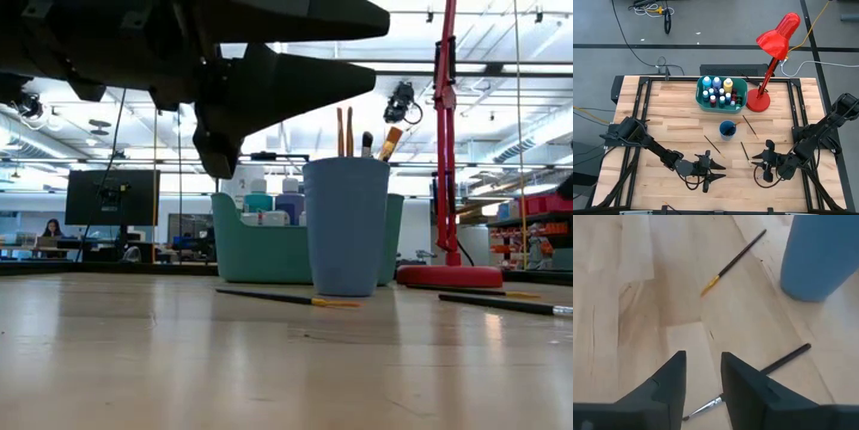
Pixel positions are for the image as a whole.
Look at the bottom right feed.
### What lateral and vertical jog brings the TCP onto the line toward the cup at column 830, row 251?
Move 11.1cm to the right and 5.6cm up to align with the cup at column 830, row 251.

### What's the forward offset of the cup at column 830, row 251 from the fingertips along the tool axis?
Estimated 9.2cm.

